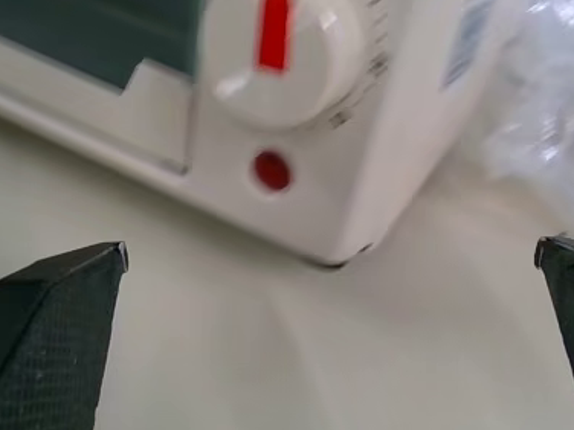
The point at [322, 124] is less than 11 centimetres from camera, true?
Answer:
No.
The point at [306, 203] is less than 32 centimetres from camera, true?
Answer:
Yes.
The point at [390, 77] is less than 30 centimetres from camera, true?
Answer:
Yes.
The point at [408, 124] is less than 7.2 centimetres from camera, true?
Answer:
No.
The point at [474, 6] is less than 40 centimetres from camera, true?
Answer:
Yes.
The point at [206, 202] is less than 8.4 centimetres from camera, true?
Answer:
No.
